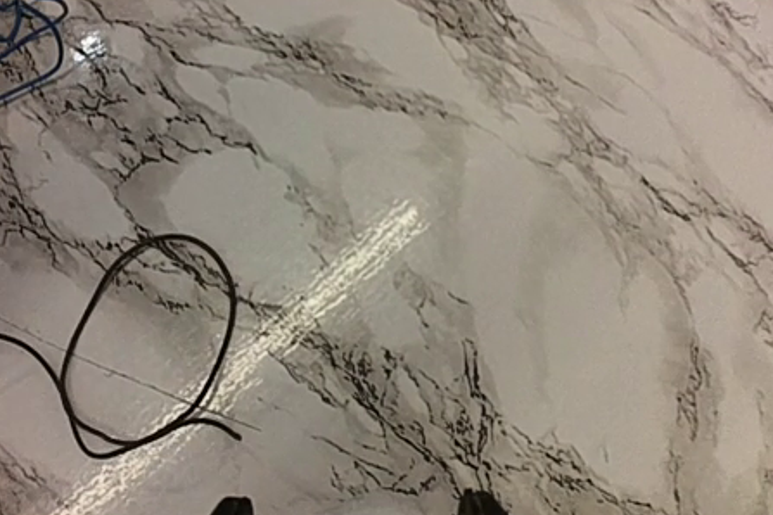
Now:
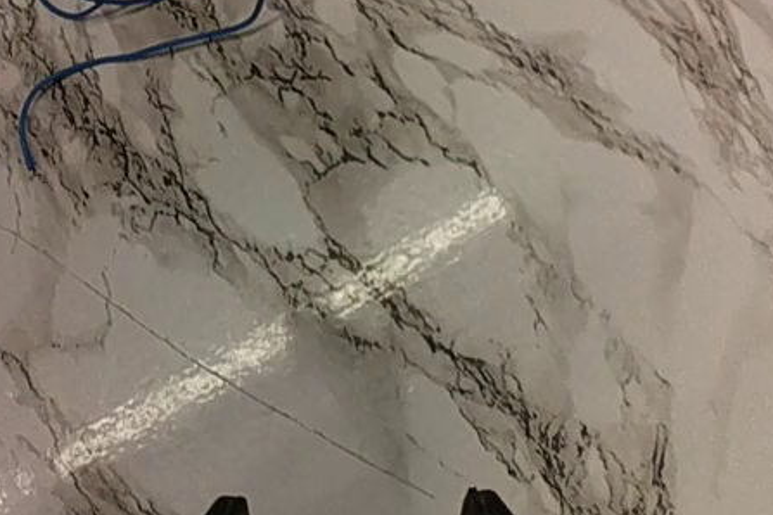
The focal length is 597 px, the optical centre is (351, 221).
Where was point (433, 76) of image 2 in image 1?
[209, 81]
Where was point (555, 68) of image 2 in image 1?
[316, 52]
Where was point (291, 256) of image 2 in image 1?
[110, 246]
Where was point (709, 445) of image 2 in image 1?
[525, 353]
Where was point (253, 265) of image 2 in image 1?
[82, 258]
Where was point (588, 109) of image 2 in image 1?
[349, 80]
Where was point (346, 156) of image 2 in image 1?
[144, 158]
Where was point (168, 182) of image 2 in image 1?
[12, 205]
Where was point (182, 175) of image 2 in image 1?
[22, 197]
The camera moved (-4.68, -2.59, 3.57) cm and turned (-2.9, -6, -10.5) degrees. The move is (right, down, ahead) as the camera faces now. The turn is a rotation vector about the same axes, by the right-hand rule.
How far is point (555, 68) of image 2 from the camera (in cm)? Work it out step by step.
In image 1: (316, 52)
Lens distortion: too large to triangulate
Estimated depth: about 19.4 cm
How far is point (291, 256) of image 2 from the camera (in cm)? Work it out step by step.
In image 1: (110, 246)
Lens distortion: too large to triangulate
Estimated depth: about 17.6 cm
